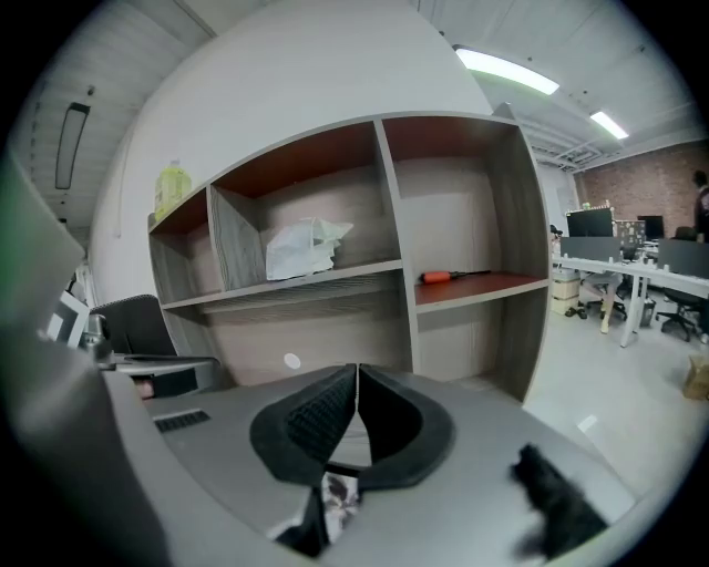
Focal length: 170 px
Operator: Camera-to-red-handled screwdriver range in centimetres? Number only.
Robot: 31.7
